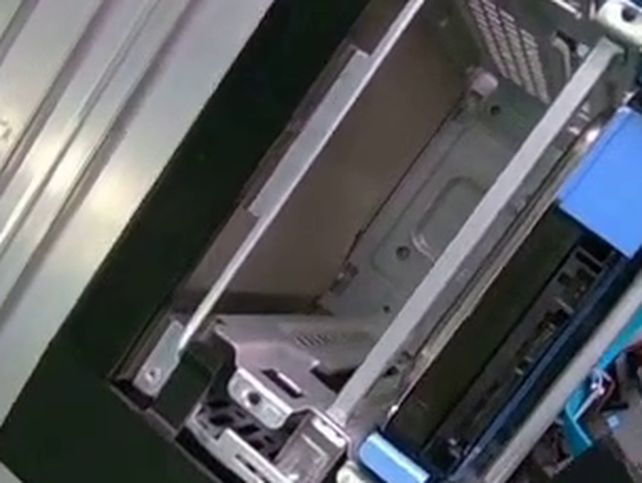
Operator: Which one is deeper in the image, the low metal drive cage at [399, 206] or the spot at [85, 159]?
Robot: The spot at [85, 159]
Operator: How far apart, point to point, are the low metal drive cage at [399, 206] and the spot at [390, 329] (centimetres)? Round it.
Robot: 16 centimetres
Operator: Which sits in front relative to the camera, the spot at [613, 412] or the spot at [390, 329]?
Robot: The spot at [390, 329]
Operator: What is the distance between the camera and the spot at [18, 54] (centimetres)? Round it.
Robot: 43 centimetres
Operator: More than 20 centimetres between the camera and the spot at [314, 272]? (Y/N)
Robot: Y
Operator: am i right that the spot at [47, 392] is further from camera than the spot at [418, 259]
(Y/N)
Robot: N
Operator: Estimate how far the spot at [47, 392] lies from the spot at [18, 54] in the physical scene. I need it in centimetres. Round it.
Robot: 27 centimetres
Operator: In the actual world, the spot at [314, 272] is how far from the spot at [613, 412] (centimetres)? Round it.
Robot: 13 centimetres
